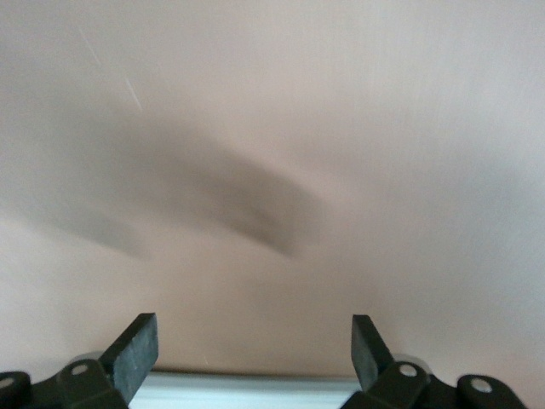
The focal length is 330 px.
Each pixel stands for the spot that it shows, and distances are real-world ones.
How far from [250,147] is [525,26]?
13.2 cm

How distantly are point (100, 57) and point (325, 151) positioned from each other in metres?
0.113

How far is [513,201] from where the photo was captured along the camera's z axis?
0.187 meters

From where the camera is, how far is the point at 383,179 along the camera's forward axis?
0.178 metres

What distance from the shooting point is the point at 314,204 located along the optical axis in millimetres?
186

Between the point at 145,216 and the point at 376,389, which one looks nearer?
the point at 376,389

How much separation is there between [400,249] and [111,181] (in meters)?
0.172

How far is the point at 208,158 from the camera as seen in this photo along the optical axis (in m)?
0.170

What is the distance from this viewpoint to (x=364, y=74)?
0.494ft

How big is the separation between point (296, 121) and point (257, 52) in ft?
0.118

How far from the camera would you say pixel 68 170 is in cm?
17.3

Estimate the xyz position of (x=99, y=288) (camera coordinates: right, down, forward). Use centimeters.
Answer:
(-11.6, 5.3, 21.6)

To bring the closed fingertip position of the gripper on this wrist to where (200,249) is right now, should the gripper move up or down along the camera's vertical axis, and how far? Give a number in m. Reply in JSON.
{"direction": "up", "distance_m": 0.037}

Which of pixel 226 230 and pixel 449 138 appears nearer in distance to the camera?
pixel 449 138

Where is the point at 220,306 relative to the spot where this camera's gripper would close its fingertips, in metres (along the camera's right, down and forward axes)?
(-0.028, 0.005, 0.062)

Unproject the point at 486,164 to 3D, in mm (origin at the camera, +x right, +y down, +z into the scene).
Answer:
(113, -24, 175)

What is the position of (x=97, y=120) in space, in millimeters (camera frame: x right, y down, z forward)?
(-86, -43, 159)

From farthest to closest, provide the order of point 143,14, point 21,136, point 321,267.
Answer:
point 321,267, point 21,136, point 143,14

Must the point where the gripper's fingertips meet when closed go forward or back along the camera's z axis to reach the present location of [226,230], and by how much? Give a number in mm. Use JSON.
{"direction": "forward", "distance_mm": 30}

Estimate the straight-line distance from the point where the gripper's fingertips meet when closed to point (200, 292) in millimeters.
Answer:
68

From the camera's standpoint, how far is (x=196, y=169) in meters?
0.173

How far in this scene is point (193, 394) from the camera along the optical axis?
0.254 metres

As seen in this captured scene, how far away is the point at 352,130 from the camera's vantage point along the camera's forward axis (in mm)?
164

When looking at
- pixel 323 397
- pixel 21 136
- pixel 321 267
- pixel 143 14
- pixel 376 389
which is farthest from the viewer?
pixel 323 397

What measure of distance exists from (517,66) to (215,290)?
0.204m

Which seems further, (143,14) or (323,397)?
(323,397)

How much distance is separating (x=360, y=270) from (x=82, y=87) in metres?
0.184
